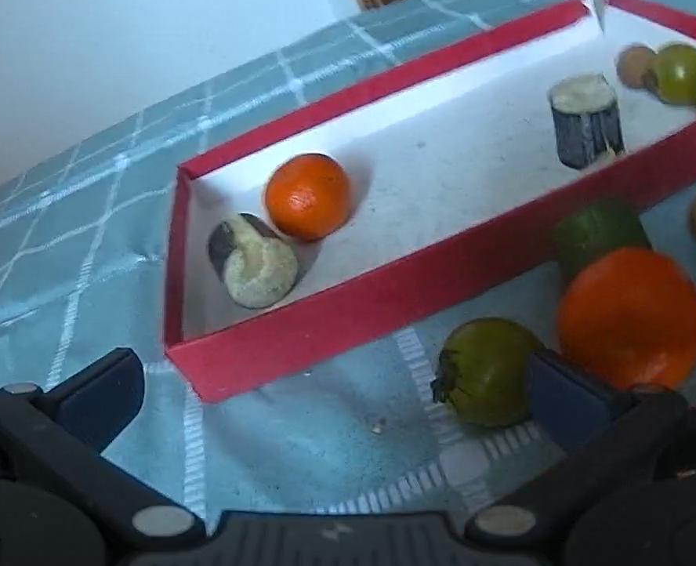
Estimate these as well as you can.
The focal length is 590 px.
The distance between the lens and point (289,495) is 18 cm.
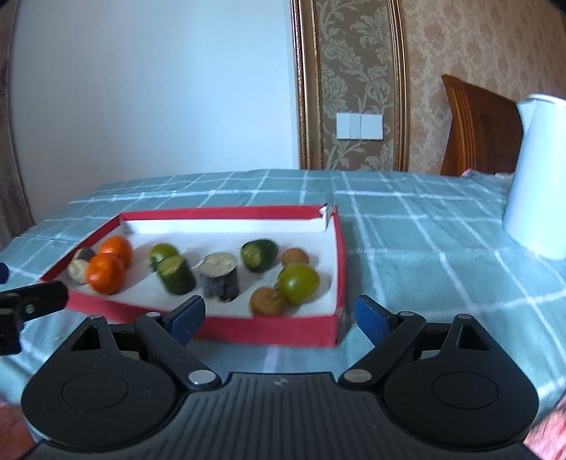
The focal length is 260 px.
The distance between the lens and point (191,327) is 11 cm.
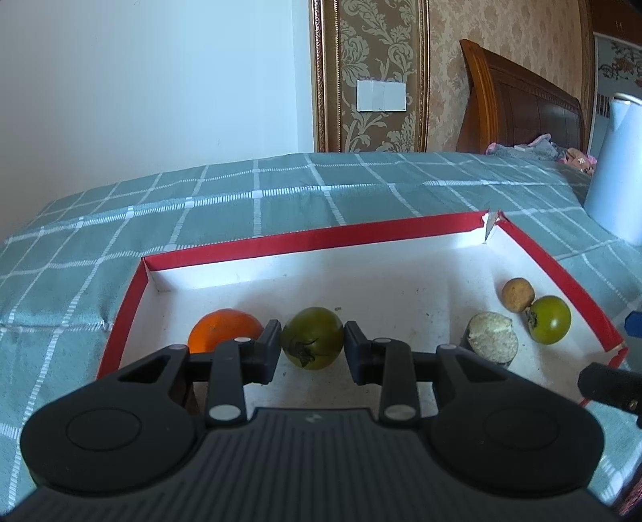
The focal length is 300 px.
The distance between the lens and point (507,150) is 88 cm.
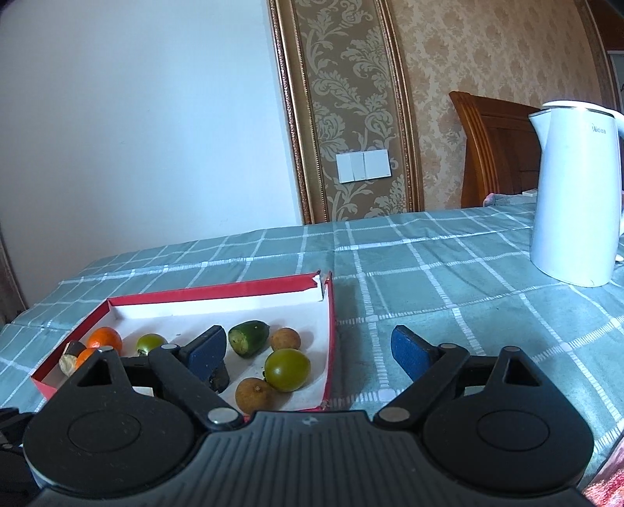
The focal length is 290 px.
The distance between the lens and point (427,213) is 59 cm.
